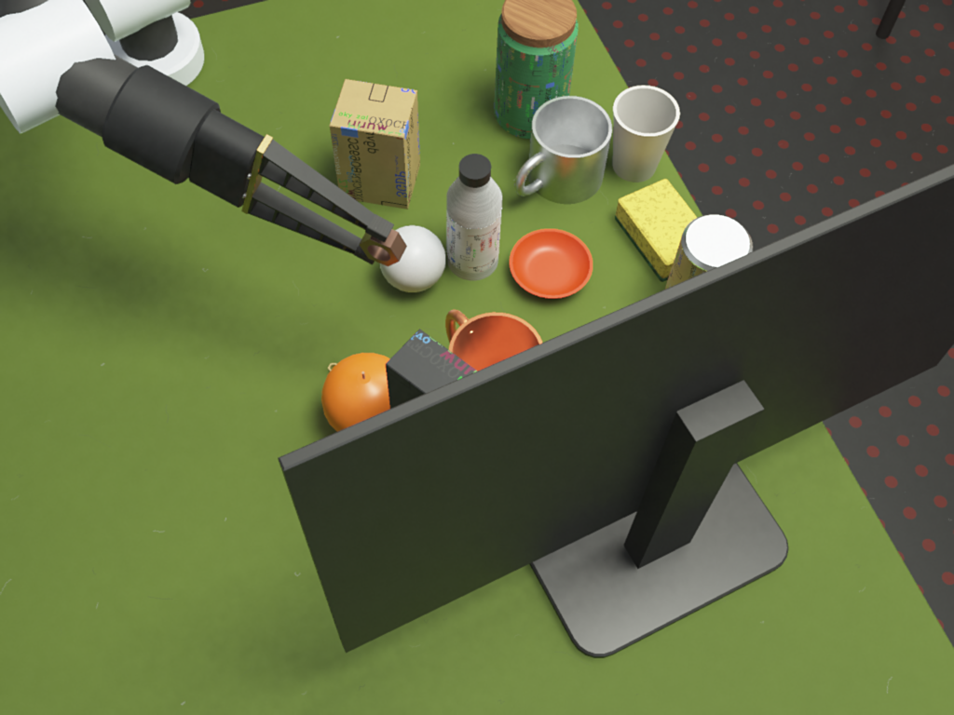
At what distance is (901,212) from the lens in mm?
649

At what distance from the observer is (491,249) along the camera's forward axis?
1096mm

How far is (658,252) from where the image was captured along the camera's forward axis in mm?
1113

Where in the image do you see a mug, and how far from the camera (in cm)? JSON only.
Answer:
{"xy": [566, 136], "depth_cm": 120.5}

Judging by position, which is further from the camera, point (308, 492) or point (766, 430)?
point (766, 430)

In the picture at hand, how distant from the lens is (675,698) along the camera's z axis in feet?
3.049

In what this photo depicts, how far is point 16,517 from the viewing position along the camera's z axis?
99.8 centimetres

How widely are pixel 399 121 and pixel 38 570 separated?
0.536 metres

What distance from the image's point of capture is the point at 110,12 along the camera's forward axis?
3.714 feet

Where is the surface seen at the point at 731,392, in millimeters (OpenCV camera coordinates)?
(176, 24, 757)

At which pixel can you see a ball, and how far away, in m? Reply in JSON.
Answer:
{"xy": [416, 261], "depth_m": 1.071}

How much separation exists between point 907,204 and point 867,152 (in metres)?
1.593

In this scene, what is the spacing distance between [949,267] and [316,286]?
60.9cm

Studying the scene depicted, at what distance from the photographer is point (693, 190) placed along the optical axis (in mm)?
2069

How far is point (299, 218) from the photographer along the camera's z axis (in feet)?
3.032

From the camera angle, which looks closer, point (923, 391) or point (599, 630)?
point (599, 630)

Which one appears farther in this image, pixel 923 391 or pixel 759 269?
pixel 923 391

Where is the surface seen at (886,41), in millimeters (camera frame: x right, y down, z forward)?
(847, -655, 2268)

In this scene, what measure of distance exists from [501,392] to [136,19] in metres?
0.774
